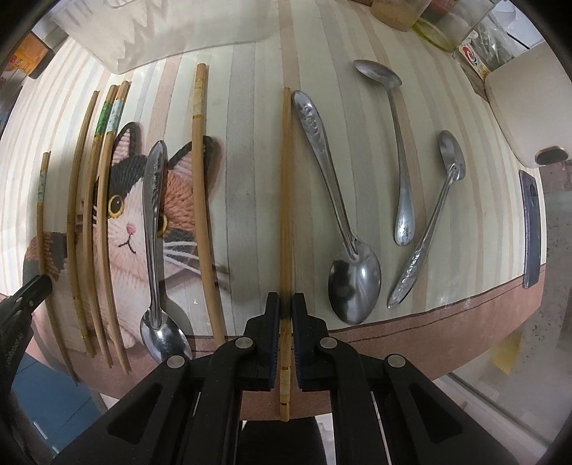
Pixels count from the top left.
1. Estimate the distance from the camera to the plain bamboo chopstick located at x=286, y=186. In cm, please.
12.3 centimetres.
2. Estimate the distance from the camera to the large spoon located at x=336, y=207. In cm, please.
12.5 centimetres.
3. Estimate the distance from the camera to the steel spoon located at x=155, y=229. In cm, please.
11.5 centimetres.
4. Estimate the distance from the camera to the surface at x=228, y=166. In cm, please.
12.1 centimetres.
5. Estimate the distance from the camera to the surface at x=264, y=274. In cm, please.
12.5 centimetres.
6. Estimate the distance from the camera to the surface at x=262, y=407. In cm, please.
12.7 centimetres.
